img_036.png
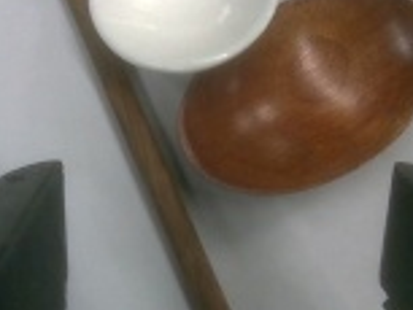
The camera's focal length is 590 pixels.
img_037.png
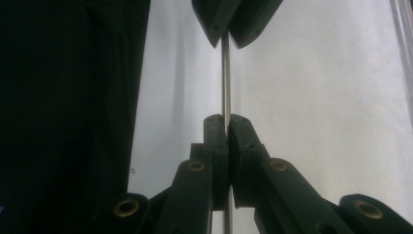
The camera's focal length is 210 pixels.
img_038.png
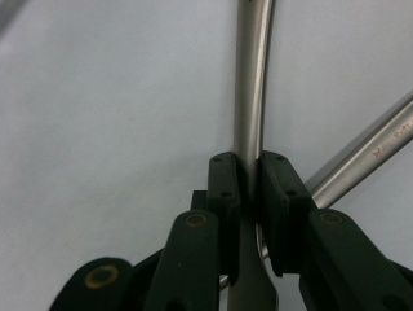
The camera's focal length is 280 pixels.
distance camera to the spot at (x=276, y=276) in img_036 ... 14 cm
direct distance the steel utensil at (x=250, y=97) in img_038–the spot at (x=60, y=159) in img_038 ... 8 cm
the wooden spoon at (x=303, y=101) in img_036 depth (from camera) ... 12 cm
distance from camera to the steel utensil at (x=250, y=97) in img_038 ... 10 cm
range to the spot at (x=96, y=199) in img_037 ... 13 cm
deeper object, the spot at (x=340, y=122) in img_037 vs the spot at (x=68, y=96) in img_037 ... the spot at (x=340, y=122) in img_037
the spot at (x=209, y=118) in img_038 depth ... 11 cm
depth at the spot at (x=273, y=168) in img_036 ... 12 cm
